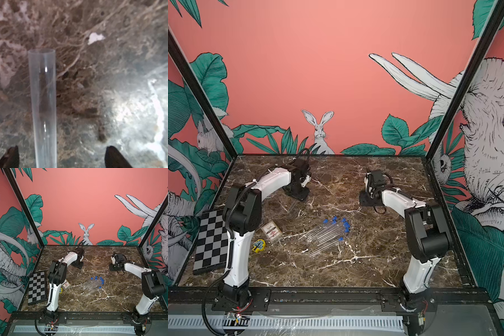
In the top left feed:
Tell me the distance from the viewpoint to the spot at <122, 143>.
11.1 cm
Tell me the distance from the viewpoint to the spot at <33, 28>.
8.0 cm
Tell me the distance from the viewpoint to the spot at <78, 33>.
8.3 cm
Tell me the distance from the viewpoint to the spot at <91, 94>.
9.7 cm
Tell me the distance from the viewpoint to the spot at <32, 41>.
8.2 cm
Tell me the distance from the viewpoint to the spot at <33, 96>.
9.4 cm
